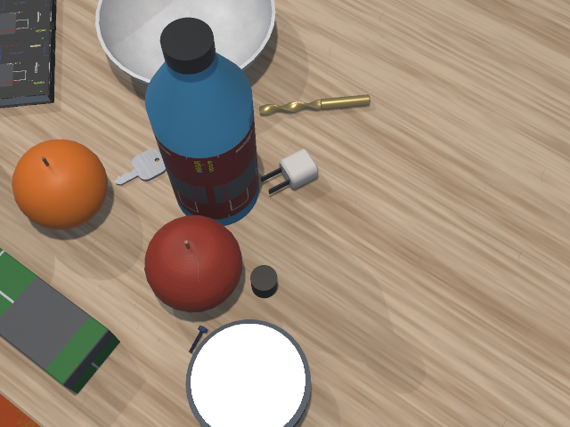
depth margin the key at (144, 167) over the spot at (166, 71) = 15.7 cm
estimated 3D distance, the spot at (166, 71) to the key at (144, 167) = 17.0 cm
camera-nearest of the spot at (212, 350) and the charger at (294, 170) = the spot at (212, 350)
straight-line distance the charger at (294, 170) to the cap at (264, 281) = 9.5 cm
nearer of the spot at (243, 26) and the spot at (325, 417) = the spot at (325, 417)
